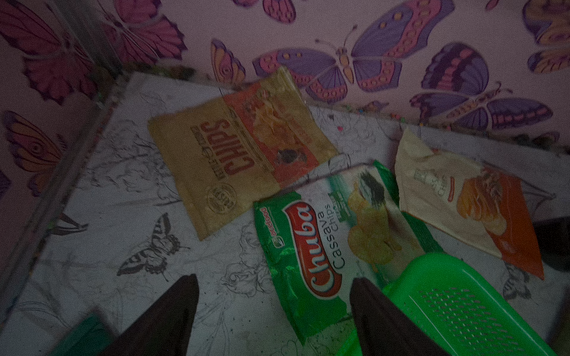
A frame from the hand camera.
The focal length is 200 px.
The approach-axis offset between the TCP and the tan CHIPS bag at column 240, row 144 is 10.8 in.
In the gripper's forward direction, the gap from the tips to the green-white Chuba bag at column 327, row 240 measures 7.0 in.
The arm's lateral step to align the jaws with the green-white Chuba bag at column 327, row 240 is 3.2 in right.
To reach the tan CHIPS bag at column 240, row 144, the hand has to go left.
